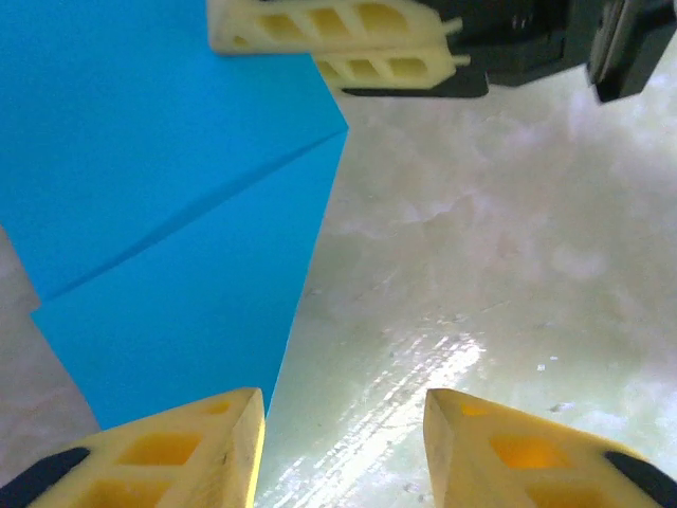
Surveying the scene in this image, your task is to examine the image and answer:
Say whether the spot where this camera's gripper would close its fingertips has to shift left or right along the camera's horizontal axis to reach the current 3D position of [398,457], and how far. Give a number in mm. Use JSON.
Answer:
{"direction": "right", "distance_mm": 20}

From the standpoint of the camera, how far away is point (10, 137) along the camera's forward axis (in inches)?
4.75

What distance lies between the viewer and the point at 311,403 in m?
0.138

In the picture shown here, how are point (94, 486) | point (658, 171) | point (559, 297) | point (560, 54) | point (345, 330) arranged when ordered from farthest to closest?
point (658, 171)
point (559, 297)
point (345, 330)
point (560, 54)
point (94, 486)

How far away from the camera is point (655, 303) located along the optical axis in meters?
0.178

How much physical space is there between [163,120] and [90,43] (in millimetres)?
33

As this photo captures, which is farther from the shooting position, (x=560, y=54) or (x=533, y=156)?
(x=533, y=156)

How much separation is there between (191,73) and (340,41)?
0.046 m

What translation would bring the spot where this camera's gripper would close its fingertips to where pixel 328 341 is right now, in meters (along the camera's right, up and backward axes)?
(-0.005, 0.000, -0.047)

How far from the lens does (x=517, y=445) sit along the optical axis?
2.81 inches

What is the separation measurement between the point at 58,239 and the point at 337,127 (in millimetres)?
89

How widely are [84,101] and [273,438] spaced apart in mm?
117

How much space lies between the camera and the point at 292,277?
105 millimetres

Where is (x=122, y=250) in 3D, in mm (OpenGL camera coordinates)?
(-61, 1, -117)

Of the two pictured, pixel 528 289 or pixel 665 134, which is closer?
pixel 528 289

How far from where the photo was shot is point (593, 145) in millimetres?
179

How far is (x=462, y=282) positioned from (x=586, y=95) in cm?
10.5

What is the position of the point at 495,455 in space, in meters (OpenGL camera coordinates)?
(0.024, -0.031, -0.063)

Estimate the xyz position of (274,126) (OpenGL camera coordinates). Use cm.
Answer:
(-1.6, 3.2, -10.4)

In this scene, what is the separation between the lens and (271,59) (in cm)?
10.3

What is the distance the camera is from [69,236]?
0.395 ft

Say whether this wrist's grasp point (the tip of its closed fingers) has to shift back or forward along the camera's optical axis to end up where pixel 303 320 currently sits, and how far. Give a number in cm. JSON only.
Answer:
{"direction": "forward", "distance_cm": 4.5}

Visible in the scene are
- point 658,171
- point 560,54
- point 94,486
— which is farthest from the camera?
point 658,171

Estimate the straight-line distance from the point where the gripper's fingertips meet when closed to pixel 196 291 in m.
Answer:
0.047

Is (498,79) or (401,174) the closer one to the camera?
(498,79)

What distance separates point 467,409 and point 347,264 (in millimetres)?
75

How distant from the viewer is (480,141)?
16.5 cm
